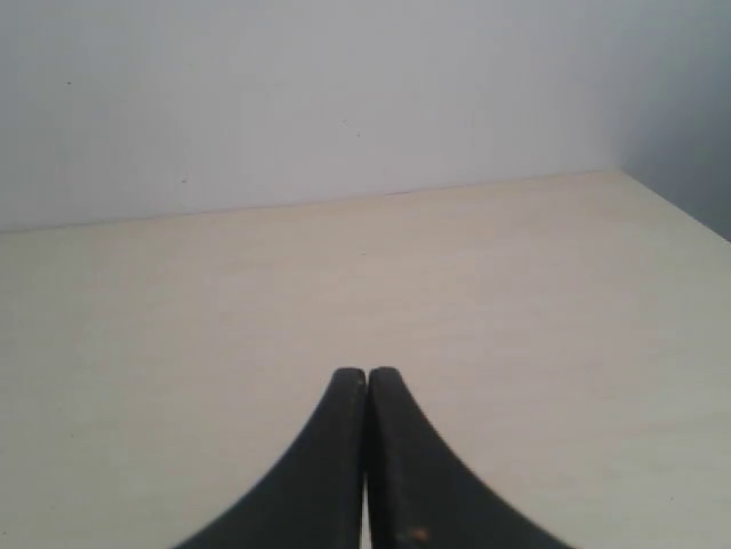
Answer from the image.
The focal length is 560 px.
Q1. From where this photo was taken, how far away is the point at (158, 239)?
A1. 24.2 inches

Q2. The point at (227, 217) is how far from the point at (585, 364)?
A2. 16.4 inches

Q3. Is the point at (585, 364) set back farther from the camera than the point at (175, 74)?
A3. Nope

Q4. Can you tell if the point at (603, 437) is closer to the camera than the point at (110, 380)?
A4. Yep

